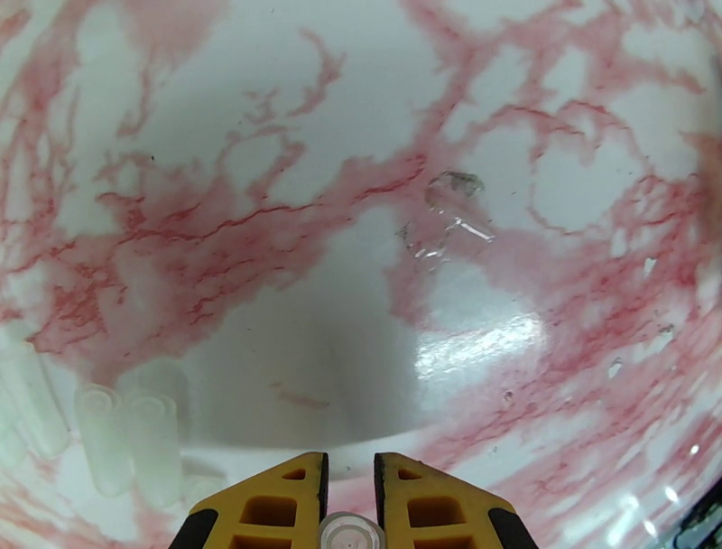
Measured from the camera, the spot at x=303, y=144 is 7 cm away.
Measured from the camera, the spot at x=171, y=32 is 6 cm away.
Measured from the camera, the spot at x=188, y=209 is 8 cm away.
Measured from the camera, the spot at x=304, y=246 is 8 cm away.
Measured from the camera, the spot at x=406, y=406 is 10 cm away.
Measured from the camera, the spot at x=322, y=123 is 7 cm away.
